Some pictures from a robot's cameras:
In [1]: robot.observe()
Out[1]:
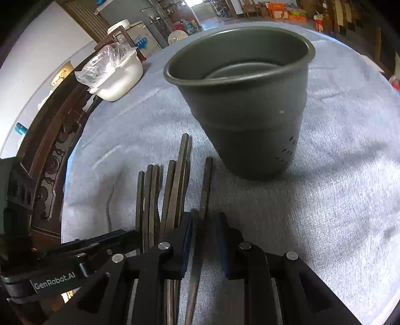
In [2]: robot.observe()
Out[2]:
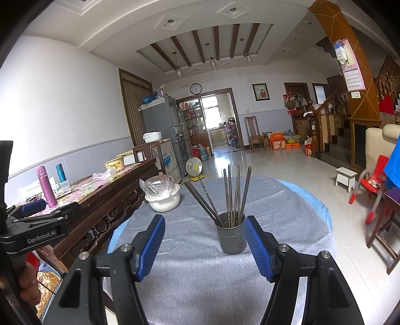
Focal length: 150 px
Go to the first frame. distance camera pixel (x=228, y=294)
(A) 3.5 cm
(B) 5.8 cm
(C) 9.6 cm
C
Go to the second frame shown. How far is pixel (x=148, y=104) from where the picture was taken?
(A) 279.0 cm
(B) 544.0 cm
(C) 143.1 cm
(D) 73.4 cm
A
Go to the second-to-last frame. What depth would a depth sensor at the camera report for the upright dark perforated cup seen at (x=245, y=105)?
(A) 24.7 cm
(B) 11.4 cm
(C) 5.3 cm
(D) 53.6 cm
C
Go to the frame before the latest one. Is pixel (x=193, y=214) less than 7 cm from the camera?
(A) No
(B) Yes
A
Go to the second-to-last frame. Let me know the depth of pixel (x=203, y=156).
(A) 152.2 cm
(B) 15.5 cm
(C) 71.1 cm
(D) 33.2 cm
B
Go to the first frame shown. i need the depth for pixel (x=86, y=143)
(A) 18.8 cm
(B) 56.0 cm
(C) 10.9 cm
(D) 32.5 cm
D
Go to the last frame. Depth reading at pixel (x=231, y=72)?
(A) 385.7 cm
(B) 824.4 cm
A
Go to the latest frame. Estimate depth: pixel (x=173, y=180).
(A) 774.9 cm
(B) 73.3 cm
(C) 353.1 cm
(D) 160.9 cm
B
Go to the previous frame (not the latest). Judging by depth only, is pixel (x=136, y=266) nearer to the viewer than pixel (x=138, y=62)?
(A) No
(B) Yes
B
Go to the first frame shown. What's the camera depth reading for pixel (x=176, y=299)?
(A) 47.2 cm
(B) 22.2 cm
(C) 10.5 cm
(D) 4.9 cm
C
